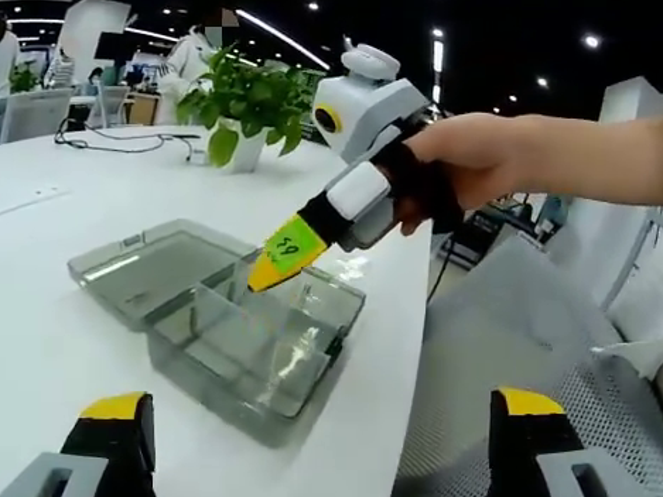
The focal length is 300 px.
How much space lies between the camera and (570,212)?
2.100m

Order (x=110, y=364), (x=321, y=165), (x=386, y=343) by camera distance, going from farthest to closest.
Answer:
1. (x=321, y=165)
2. (x=386, y=343)
3. (x=110, y=364)

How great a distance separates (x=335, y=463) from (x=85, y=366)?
18.9 cm

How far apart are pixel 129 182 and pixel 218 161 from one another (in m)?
0.224

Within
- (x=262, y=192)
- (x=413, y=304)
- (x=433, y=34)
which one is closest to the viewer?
(x=413, y=304)

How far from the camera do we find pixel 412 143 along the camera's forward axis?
0.177m

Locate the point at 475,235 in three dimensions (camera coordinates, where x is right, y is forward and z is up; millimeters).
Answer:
(1510, 2869, 156)

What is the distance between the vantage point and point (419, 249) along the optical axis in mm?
611

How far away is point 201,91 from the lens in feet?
1.945

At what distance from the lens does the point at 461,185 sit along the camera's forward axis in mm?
202

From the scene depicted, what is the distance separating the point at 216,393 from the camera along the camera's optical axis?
0.150 m

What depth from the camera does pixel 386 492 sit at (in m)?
0.146

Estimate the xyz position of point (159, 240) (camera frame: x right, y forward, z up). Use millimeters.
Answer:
(-184, 282, 11)

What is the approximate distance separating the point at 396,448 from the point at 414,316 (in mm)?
198

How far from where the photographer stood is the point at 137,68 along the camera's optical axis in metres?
3.514

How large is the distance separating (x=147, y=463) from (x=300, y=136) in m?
0.726

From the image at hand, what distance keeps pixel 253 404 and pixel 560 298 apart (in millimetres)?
272

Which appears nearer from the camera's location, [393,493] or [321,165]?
[393,493]

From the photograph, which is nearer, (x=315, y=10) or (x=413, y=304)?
(x=413, y=304)

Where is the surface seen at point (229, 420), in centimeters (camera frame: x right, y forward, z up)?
(-6.6, 16.4, -11.2)

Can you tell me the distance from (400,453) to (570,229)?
109.39 inches

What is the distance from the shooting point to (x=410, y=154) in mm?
176

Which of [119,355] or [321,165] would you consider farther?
[321,165]
